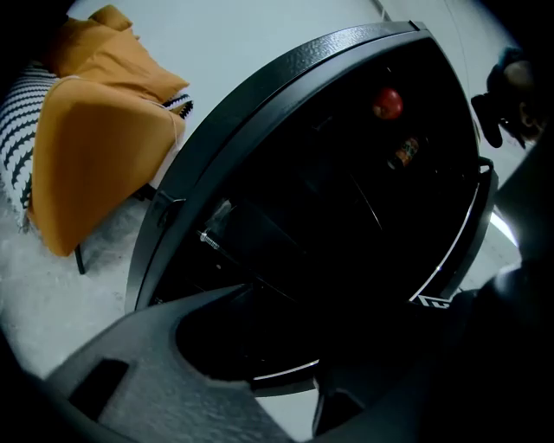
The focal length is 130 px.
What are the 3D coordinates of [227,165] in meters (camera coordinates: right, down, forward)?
(-0.026, -0.029, 0.062)

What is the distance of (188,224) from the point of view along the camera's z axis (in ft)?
0.230

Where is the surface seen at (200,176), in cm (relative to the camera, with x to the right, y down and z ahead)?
(-4.2, -2.4, 6.2)

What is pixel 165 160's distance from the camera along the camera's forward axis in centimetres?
55.1

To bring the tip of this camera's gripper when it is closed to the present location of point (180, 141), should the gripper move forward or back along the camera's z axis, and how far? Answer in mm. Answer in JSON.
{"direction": "forward", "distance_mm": 421}

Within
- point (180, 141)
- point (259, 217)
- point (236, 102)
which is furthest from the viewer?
point (180, 141)

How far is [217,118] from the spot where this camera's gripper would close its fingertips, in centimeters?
12.7

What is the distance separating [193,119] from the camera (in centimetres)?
49.9

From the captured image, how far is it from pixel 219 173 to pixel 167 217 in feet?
0.136

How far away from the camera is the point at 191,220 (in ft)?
0.228

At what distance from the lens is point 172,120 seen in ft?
1.143

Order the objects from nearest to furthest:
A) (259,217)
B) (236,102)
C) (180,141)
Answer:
1. (236,102)
2. (259,217)
3. (180,141)

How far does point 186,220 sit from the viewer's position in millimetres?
69

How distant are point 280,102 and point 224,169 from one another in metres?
0.046

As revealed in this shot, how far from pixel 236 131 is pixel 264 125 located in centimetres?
1.4

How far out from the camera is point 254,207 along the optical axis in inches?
14.37

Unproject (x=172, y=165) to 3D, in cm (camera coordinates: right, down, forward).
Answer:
(-5.9, -3.1, 5.9)

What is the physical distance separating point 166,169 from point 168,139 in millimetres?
227

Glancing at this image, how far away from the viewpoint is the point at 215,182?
6.4cm

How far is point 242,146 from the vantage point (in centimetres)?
6.0

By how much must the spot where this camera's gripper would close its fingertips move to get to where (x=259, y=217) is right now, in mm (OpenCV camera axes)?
(-62, -63, 269)

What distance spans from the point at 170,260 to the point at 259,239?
33.3 cm

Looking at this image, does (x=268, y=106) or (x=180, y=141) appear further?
(x=180, y=141)

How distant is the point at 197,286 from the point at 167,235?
333 mm
